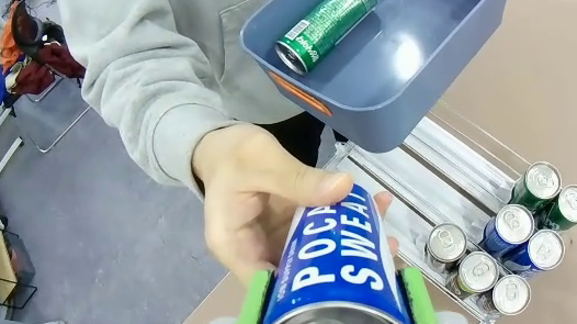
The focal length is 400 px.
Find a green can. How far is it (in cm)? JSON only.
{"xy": [327, 23], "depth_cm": 42.7}
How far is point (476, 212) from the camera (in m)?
0.61
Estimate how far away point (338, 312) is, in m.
0.11
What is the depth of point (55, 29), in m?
1.77
